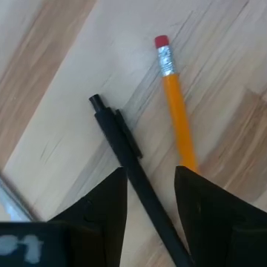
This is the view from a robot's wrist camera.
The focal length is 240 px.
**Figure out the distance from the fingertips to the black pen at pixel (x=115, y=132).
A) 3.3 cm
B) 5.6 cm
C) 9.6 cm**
A

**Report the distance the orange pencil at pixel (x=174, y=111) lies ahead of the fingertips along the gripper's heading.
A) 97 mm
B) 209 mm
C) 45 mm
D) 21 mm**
D

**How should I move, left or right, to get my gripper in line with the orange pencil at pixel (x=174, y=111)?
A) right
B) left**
A

